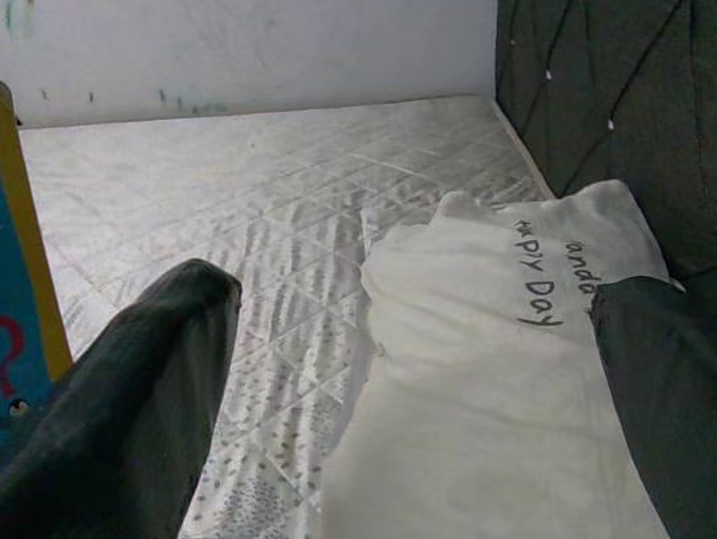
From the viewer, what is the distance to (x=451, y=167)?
1024 millimetres

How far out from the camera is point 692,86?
0.482 metres

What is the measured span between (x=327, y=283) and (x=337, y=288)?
20 millimetres

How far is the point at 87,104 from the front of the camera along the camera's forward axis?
1.436 m

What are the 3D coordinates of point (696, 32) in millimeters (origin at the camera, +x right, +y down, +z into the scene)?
(298, -209, 469)

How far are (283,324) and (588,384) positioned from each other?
0.426 m

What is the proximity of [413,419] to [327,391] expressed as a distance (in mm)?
235

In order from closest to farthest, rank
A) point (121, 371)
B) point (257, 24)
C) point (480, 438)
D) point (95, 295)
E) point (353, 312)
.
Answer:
point (121, 371)
point (480, 438)
point (353, 312)
point (95, 295)
point (257, 24)

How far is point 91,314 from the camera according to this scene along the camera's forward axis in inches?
29.88

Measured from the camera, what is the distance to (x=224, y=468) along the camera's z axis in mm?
533

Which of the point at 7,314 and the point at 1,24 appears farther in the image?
the point at 1,24

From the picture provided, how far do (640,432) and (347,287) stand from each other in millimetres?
672

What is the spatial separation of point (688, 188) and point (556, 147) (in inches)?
15.43

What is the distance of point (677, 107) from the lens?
0.507 meters

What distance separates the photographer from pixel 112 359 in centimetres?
6.6

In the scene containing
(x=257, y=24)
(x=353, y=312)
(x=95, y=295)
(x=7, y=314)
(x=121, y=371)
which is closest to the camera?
(x=121, y=371)

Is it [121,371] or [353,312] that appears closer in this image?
[121,371]

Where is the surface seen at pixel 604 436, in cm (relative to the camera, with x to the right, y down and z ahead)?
(15.0, 10.2, 32.6)

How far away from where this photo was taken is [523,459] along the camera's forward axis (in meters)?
0.328

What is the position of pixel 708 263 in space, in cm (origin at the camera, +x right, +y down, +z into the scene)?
(31.5, -0.5, 47.9)

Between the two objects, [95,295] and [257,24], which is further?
[257,24]

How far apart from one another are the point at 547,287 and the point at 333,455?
21.9cm

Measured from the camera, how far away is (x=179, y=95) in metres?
1.406
